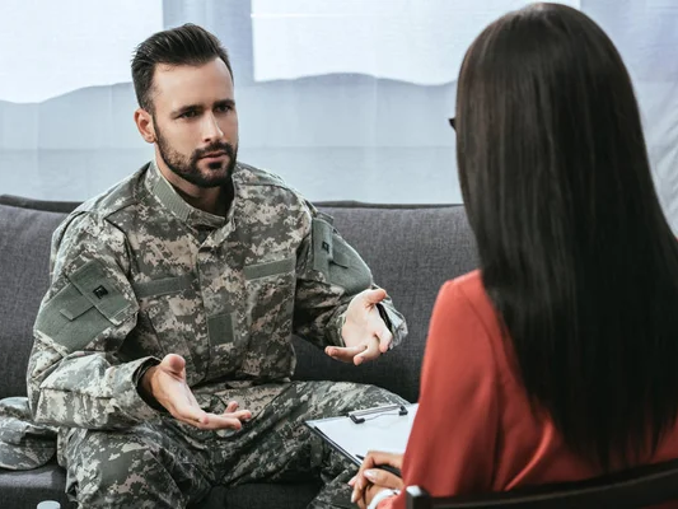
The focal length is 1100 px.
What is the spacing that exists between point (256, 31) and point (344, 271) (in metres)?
0.94

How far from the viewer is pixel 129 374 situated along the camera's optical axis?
190 cm

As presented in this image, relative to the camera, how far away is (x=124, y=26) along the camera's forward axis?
3.05m

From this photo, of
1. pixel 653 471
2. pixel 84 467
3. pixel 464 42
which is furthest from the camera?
pixel 464 42

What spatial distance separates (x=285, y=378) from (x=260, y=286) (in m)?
0.22

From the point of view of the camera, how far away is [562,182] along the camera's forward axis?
1.09 m

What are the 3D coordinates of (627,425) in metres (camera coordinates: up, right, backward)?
(-0.18, 0.30, -1.14)

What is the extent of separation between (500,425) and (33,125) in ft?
7.65

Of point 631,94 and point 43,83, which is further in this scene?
point 43,83

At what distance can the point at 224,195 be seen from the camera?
235 cm

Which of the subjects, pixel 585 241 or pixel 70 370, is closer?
pixel 585 241

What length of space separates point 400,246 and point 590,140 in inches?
60.4

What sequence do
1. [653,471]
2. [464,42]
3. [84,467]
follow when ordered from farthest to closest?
[464,42], [84,467], [653,471]

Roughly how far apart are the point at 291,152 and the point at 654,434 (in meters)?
2.03

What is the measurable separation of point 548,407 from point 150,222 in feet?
4.23

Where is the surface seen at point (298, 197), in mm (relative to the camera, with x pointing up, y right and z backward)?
(124, -90, -2421)

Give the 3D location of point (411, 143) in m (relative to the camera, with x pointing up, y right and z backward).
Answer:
(0.31, 0.20, -3.03)

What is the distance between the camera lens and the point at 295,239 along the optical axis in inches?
92.5

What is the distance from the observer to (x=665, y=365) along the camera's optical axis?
45.1 inches

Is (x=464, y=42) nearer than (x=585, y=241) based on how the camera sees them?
No

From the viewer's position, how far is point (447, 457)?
45.0 inches

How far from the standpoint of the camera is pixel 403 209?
2.72 metres

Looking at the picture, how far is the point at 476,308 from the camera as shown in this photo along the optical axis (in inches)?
43.7
